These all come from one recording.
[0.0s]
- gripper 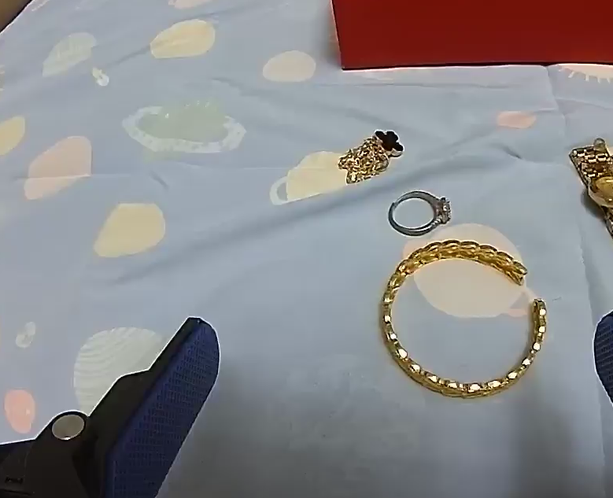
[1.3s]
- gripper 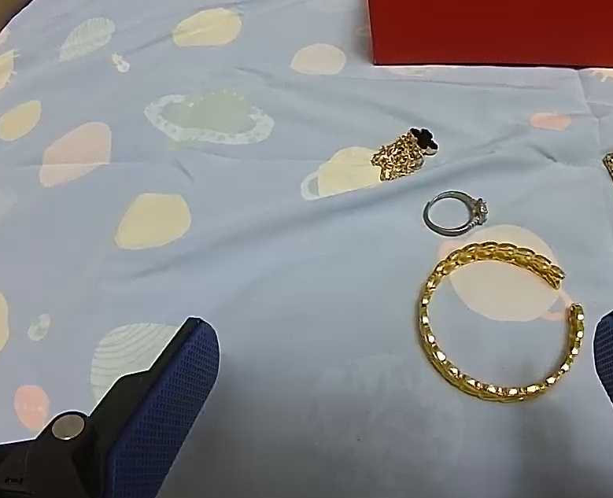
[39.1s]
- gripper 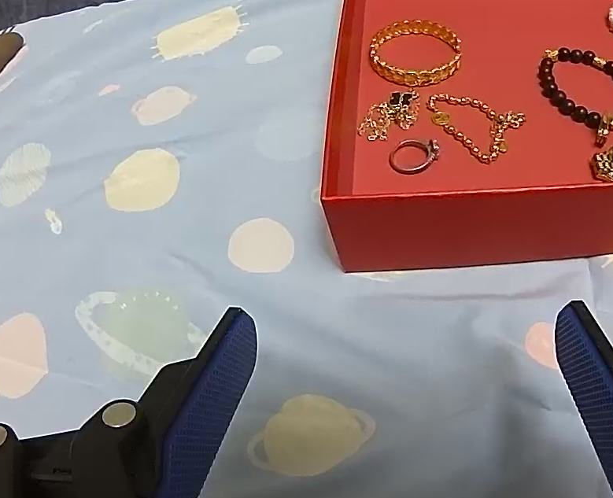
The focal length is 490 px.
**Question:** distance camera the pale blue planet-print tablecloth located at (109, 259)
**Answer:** Around 23.0cm.

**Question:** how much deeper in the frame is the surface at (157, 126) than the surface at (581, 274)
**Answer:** Around 10.1cm.

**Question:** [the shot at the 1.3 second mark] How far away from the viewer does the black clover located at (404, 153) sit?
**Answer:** Around 20.4cm.

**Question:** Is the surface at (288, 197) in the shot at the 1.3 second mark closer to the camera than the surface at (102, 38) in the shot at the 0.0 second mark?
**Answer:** Yes.

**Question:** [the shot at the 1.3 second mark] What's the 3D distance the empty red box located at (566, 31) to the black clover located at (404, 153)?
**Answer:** Around 10.8cm.

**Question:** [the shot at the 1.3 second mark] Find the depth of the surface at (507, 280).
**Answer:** Around 16.5cm.

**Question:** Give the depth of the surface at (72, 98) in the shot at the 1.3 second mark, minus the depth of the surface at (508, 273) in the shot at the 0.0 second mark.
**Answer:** 10.0cm.

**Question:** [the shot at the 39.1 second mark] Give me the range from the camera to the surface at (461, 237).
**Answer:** Around 17.4cm.

